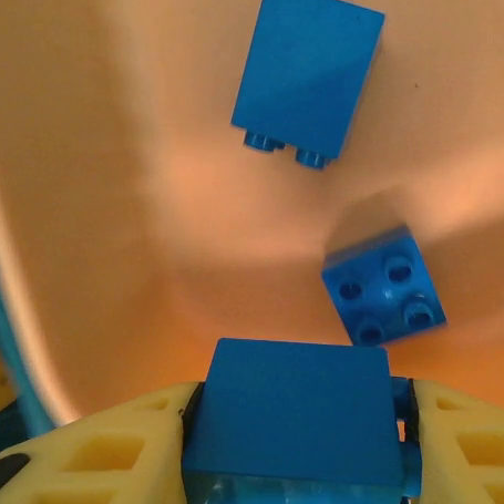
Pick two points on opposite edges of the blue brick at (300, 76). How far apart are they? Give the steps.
True size ≈ 3.1 cm
Edge pixels: (247, 60), (359, 94)
Apparent size = √((359 - 247)² + (94 - 60)²) = 117 px
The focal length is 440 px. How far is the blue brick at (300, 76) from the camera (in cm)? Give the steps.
Distance from the camera = focal length × true size / apparent size = 440 × 3.1 / 117 = 11.7 cm
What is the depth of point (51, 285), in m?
0.11
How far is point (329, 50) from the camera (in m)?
0.11
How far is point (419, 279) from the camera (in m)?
0.13
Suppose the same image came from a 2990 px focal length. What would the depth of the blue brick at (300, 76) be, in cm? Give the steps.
Distance from the camera = focal length × true size / apparent size = 2990 × 3.1 / 117 = 79.2 cm
